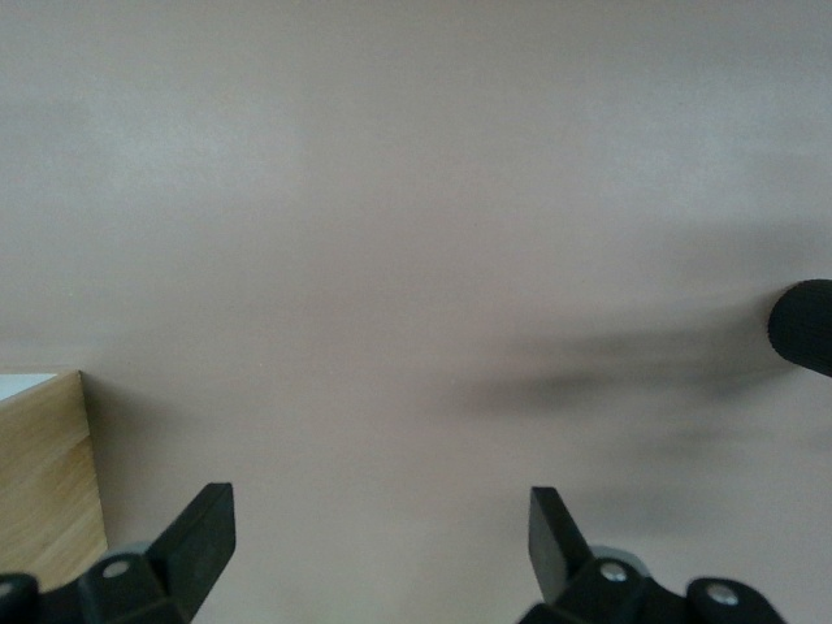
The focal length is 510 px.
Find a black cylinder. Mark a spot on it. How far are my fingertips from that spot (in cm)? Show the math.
Where the fingertips would meet: pixel (386, 497), depth ≈ 16.4 cm
Black cylinder: pixel (806, 326), depth ≈ 49.8 cm
Ahead = object depth - fingertip depth = 49.8 - 16.4 = 33.4 cm
Right of the fingertips ≈ 39.8 cm
Down from the fingertips ≈ -4.7 cm
Total distance = √(ahead² + right² + down²) = √(33.4² + 39.8² + (-4.7)²) = 52.2 cm
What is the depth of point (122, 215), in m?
0.506
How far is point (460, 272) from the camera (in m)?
0.528
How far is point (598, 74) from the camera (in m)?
0.493
